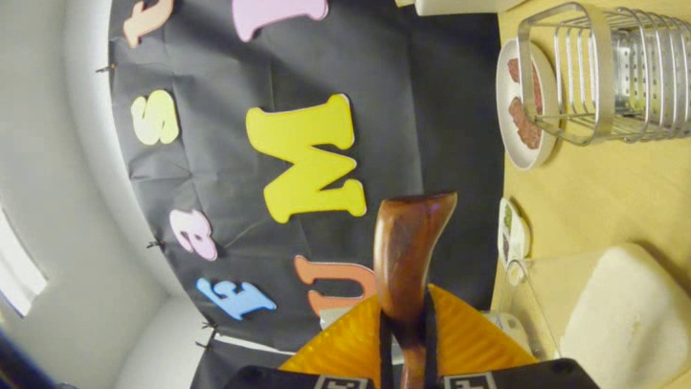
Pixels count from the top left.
What's the camera's distance to pixel (x=246, y=319)? Answer: 105.6 cm
Is pixel (x=279, y=51) set back farther from the camera than pixel (x=583, y=191)? True or false? Answer: True
I'd like to know the distance between pixel (x=430, y=90) and pixel (x=406, y=142). Answer: 15.3 cm
